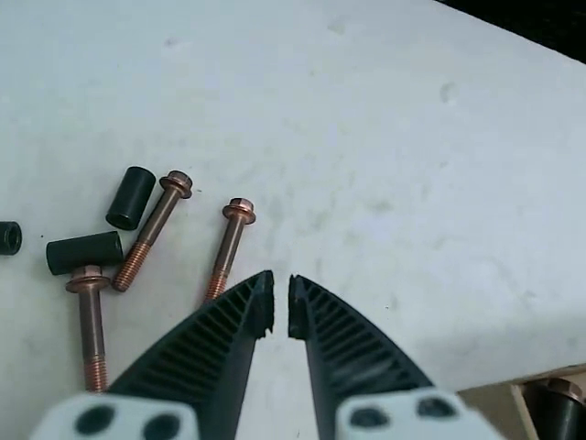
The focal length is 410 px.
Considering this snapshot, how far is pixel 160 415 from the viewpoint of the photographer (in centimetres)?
7.3

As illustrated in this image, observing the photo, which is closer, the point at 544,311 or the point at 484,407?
the point at 484,407

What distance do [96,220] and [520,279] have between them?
26.0 centimetres

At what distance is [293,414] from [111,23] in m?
0.30

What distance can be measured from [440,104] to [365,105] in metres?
0.06

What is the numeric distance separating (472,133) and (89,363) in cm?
29.5

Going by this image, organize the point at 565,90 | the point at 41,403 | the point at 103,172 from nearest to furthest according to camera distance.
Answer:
the point at 41,403 < the point at 103,172 < the point at 565,90

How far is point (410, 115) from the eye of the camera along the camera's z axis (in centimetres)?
31.9

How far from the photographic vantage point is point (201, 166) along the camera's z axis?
26.5 cm

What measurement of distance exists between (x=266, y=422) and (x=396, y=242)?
0.13 metres

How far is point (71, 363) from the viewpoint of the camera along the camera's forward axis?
0.650 ft

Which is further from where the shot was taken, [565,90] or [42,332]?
[565,90]

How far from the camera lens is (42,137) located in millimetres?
257

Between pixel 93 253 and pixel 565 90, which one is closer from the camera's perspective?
pixel 93 253

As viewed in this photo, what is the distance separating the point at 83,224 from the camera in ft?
0.77

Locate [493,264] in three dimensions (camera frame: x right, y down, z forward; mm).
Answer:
(123, 28, 265)

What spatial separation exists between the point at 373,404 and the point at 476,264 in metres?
0.21

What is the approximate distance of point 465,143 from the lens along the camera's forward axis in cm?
31.3

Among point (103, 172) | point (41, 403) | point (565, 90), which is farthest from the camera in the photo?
point (565, 90)

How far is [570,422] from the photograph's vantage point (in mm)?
204

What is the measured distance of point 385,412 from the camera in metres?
0.07

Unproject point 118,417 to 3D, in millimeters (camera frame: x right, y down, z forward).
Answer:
(-32, 34, 73)

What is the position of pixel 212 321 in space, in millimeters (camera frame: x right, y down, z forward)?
(-23, 26, 107)
